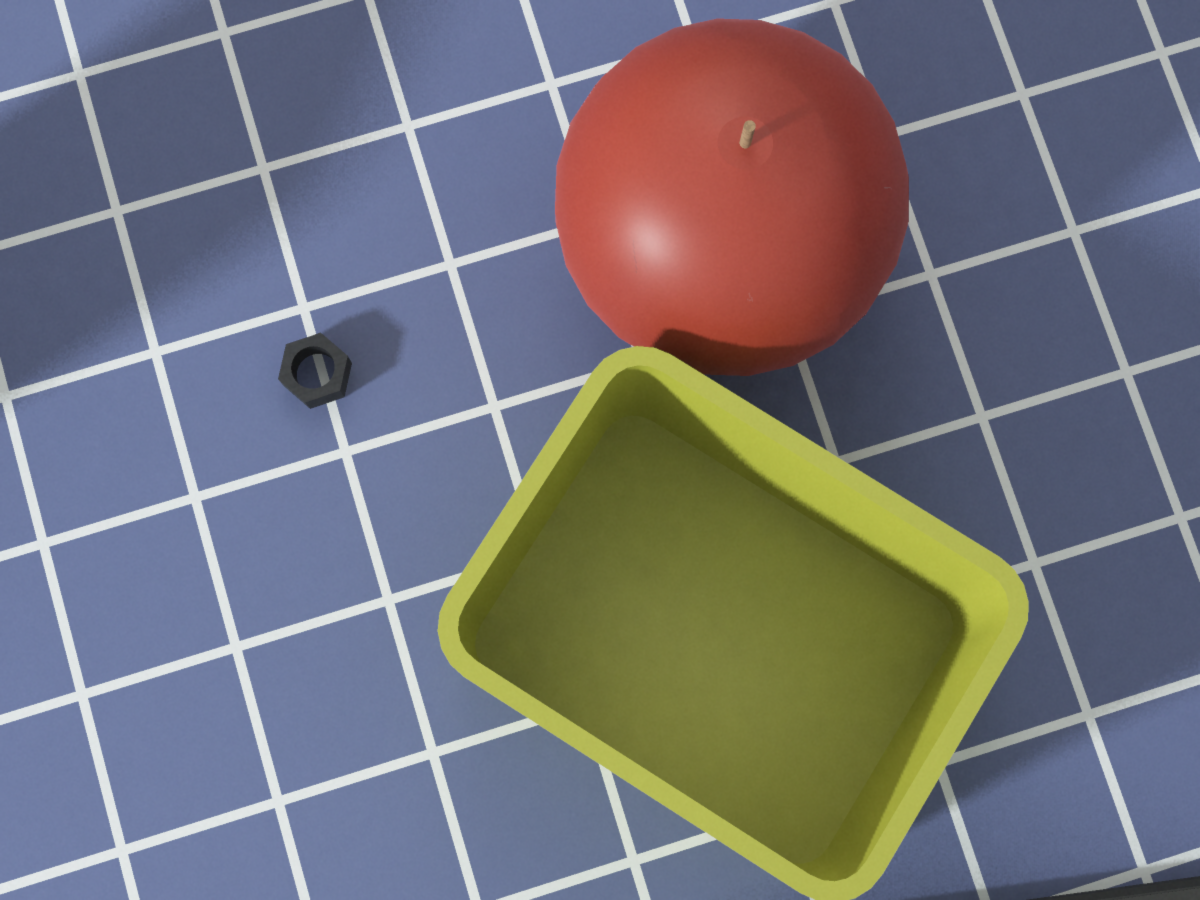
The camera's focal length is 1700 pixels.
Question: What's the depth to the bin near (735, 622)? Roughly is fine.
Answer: roughly 0.43m

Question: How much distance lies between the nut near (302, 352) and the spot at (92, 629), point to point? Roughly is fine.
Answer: roughly 0.09m

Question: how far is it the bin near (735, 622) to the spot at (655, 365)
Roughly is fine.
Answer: roughly 0.08m

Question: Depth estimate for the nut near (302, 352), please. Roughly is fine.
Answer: roughly 0.43m

